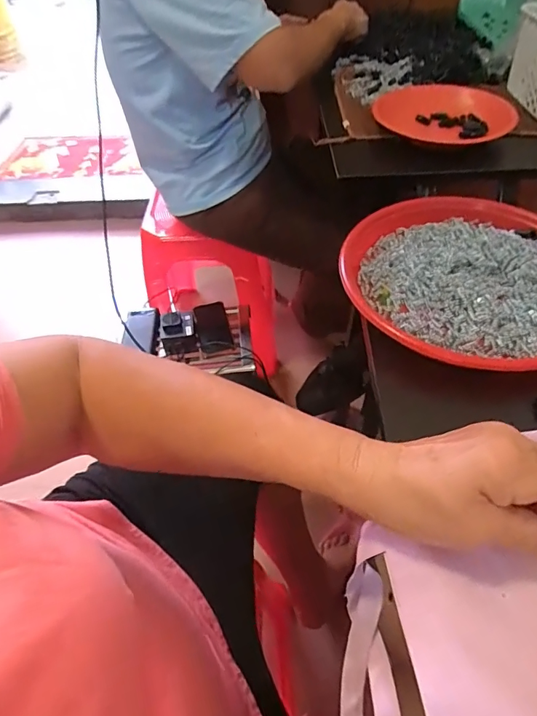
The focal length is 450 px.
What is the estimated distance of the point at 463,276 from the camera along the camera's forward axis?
0.43m

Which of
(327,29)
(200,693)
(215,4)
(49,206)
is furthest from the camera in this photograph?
(49,206)

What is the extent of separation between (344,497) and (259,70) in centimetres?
72.9

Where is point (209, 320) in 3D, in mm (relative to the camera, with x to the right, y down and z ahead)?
(-139, -88, 1045)

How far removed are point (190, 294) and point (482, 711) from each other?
4.866ft

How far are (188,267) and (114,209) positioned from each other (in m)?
0.59

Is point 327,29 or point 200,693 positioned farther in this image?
point 327,29

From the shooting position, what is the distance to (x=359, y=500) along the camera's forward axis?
0.26 m

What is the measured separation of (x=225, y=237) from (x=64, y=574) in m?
0.88

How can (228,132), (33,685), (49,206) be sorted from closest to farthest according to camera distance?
(33,685) < (228,132) < (49,206)

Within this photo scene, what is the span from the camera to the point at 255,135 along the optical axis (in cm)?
91.8

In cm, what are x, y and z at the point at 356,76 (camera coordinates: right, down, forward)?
(15.8, -50.6, 80.1)

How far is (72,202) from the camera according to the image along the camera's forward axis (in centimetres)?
184.6

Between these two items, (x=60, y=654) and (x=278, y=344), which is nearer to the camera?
(x=60, y=654)

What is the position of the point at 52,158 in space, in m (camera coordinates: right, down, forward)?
(-1.133, -1.045, 2.339)

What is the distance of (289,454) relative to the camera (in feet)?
0.89

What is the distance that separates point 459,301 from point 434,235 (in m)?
0.09

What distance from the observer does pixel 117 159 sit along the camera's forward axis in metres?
2.24

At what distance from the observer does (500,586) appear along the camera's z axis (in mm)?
265

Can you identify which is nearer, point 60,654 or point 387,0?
point 60,654

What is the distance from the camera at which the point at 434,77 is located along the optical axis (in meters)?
0.72

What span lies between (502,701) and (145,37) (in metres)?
0.92

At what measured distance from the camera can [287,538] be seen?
32.97 inches
